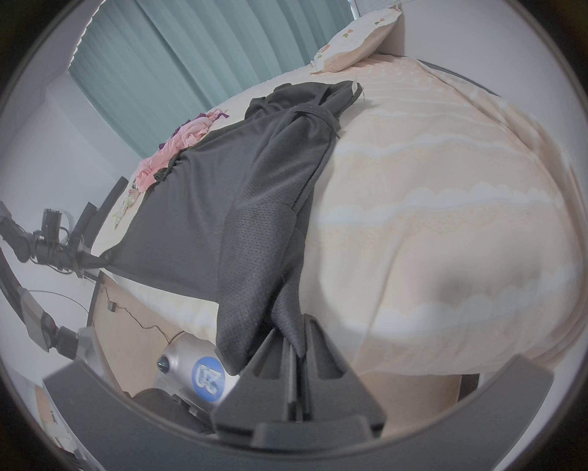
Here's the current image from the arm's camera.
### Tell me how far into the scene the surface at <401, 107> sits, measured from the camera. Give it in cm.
It's roughly 16.2 cm from the lens.

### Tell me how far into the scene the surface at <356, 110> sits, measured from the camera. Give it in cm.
It's roughly 18.5 cm from the lens.

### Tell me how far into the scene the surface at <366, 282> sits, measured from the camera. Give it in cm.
It's roughly 8.3 cm from the lens.

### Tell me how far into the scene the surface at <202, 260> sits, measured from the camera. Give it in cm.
It's roughly 13.9 cm from the lens.

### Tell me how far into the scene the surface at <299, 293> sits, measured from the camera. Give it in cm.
It's roughly 9.5 cm from the lens.

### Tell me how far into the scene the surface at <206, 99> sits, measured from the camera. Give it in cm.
It's roughly 121.8 cm from the lens.

